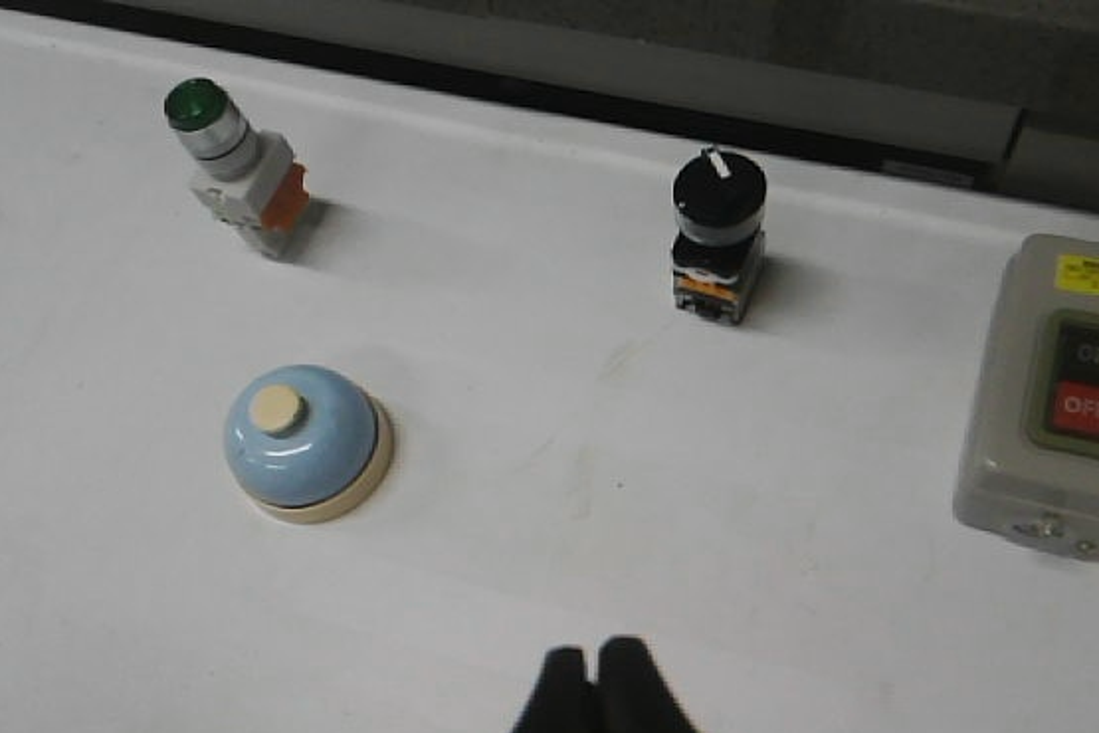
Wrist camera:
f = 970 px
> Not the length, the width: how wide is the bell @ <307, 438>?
Best guess: 2.5 inches.
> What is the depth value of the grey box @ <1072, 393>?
I'd say 12.7 inches.
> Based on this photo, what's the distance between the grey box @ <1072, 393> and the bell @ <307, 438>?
Around 10.6 inches, point to point.
